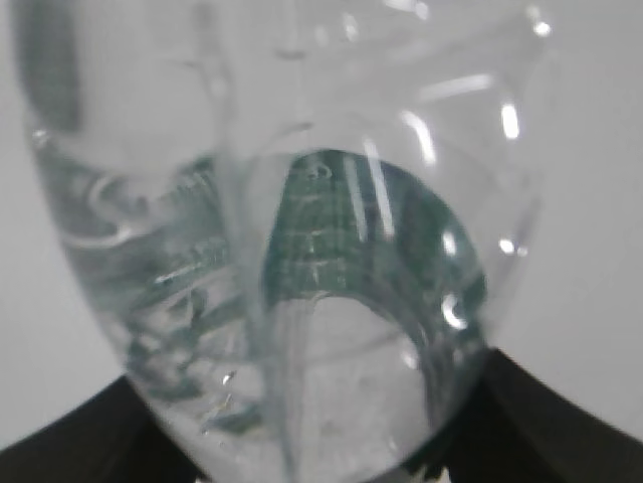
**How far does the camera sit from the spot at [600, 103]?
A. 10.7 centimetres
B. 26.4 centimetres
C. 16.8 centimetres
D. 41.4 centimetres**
B

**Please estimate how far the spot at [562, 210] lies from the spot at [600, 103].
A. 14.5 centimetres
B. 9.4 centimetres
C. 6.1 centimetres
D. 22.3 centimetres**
C

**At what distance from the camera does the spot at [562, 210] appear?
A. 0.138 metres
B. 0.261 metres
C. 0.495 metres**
B

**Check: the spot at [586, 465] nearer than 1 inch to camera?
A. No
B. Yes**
A

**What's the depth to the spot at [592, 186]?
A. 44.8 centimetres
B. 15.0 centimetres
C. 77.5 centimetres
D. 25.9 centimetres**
D

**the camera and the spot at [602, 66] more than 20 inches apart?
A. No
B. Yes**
A

